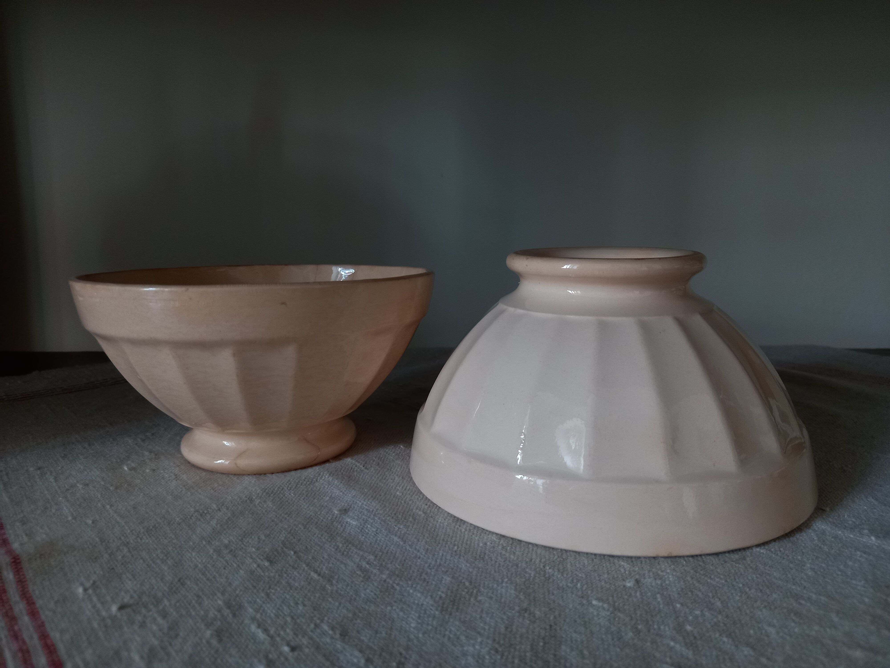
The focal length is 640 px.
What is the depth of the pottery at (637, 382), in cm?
23.5
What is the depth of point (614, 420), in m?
0.196
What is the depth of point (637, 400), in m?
0.196
